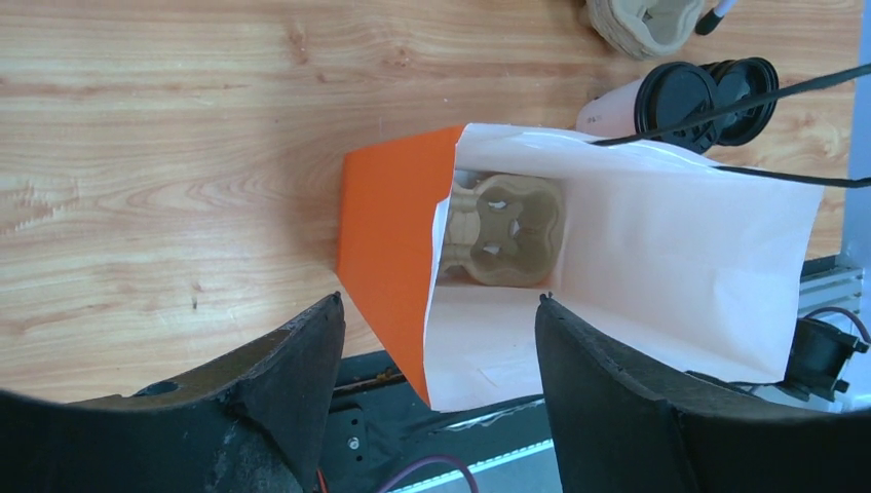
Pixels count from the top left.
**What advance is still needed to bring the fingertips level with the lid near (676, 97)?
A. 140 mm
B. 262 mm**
B.

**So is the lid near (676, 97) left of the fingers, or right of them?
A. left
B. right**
B.

